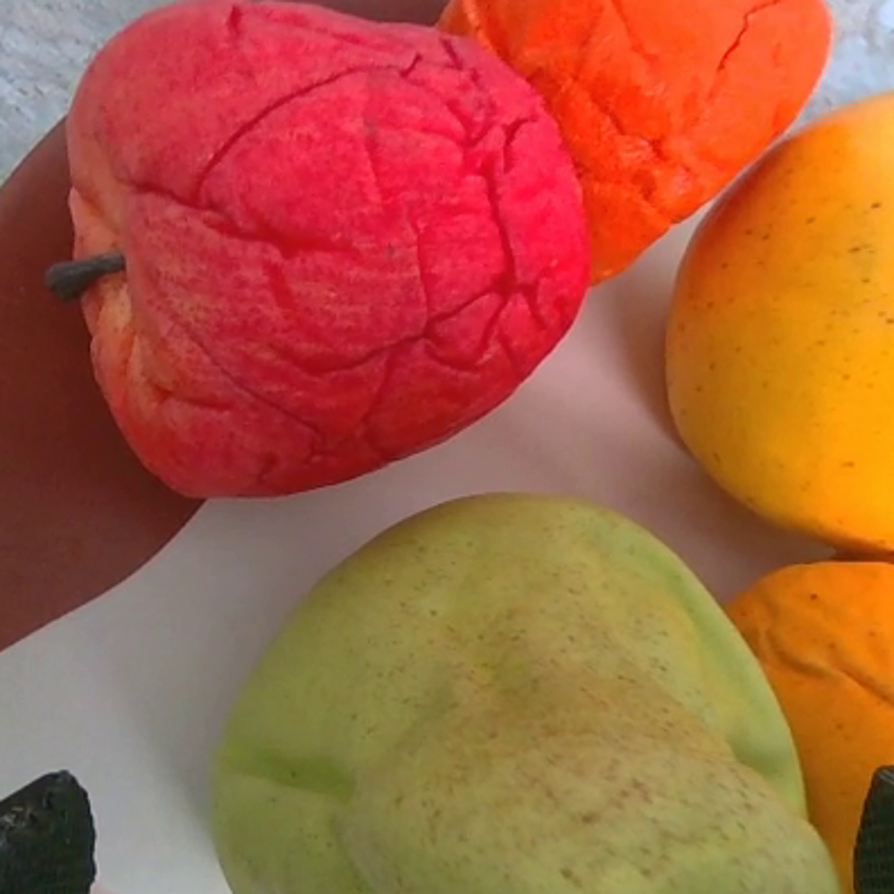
1. If your eyes travel up the frame, which of the cracked red fruit seen at (x=332, y=260) or the wrinkled green fruit seen at (x=513, y=827) is the final one they meet?
the cracked red fruit
2. Panning a tight window horizontally from the cracked red fruit seen at (x=332, y=260) toward the wrinkled green fruit seen at (x=513, y=827): is that a pan to the left or right?
right
3. Once the picture is given a quarter turn to the right, is the cracked red fruit seen at (x=332, y=260) positioned lower or higher than the wrinkled green fruit seen at (x=513, y=827)?
higher
